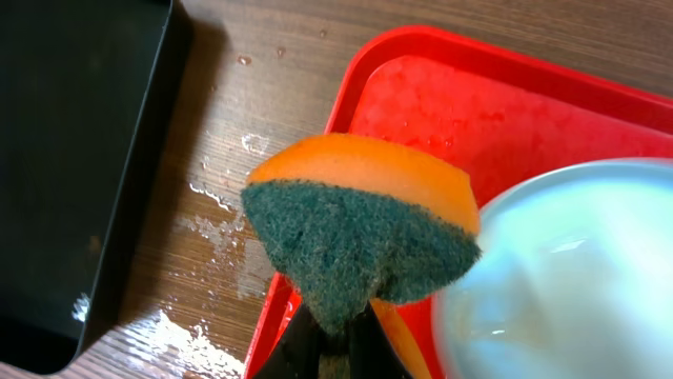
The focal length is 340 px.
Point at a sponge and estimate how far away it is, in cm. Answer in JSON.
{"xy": [361, 206], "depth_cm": 7.8}
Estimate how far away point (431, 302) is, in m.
0.226
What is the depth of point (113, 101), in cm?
25.0
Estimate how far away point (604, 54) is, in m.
0.228
